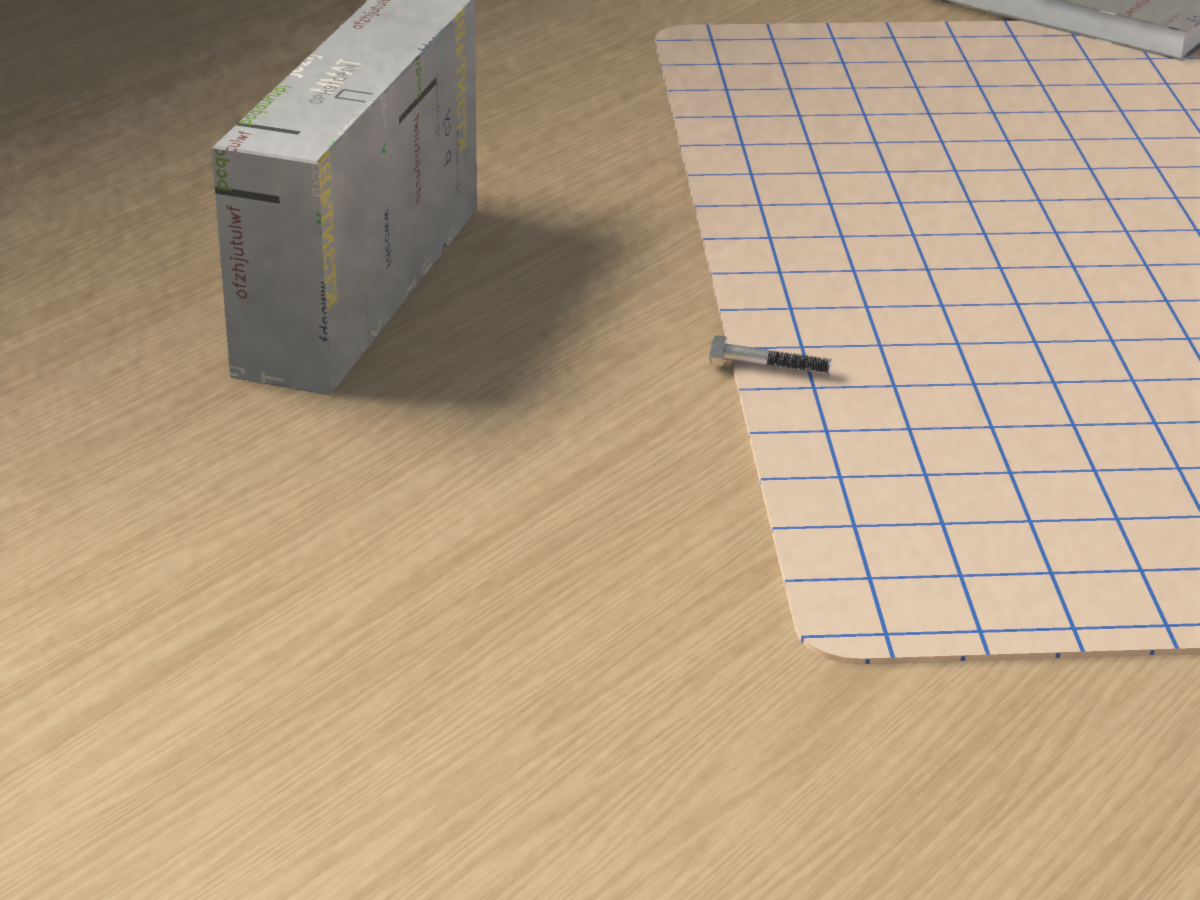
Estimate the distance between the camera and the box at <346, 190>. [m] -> 0.793
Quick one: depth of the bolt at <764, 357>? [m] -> 0.825
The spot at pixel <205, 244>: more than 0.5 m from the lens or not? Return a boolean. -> True
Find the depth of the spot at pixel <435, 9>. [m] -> 0.878
